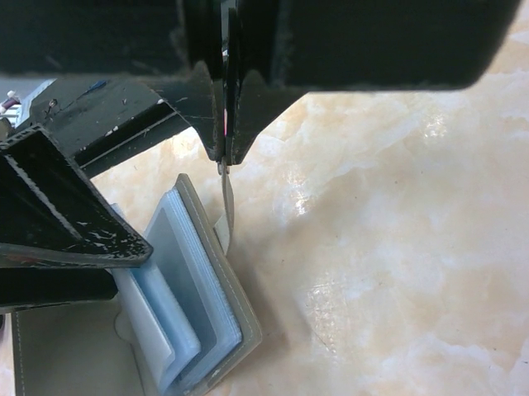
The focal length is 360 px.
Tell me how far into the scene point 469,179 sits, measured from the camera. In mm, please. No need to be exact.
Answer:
About 155 mm
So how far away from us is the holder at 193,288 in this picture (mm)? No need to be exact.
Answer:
About 175 mm
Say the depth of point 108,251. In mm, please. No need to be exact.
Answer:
About 155 mm
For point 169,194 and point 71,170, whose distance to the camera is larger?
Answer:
Point 169,194
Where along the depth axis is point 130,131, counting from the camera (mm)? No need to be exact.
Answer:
About 292 mm
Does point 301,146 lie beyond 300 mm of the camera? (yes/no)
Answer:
No
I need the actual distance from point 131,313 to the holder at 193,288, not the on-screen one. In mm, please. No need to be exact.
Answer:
About 34 mm
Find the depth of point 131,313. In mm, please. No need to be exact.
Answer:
About 172 mm
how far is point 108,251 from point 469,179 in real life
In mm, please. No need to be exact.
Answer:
About 157 mm
